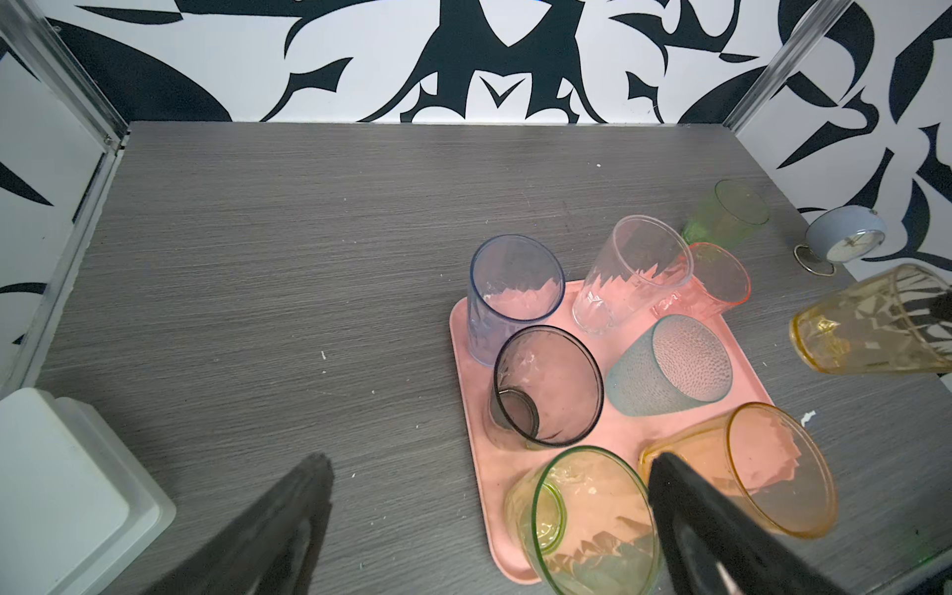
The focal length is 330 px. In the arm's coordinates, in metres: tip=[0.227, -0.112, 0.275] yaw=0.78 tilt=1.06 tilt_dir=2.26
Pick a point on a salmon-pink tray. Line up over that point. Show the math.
Salmon-pink tray: pixel (623, 435)
Where the gripper would land: (439, 509)
Error right in the image ~ 0.202 m
Error up in the image ~ 0.065 m
Image right, in the arm's axes = (cos(yaw), sin(yaw)) = (cos(0.78), sin(0.78)) = (0.711, 0.703)
Image up, in the arm's axes = (-sin(yaw), cos(yaw)) = (-0.703, 0.711)
Move = error right * image right + error up * image up = 0.202 * (0.711, 0.703) + 0.065 * (-0.703, 0.711) = (0.098, 0.188) m
Goal = tip + move = (0.227, -0.112) + (0.098, 0.188) = (0.325, 0.076) m
Length of the move = sqrt(0.098**2 + 0.188**2) = 0.212 m
Lined up to begin with (within 0.02 m)? 0.212 >= 0.02, so no
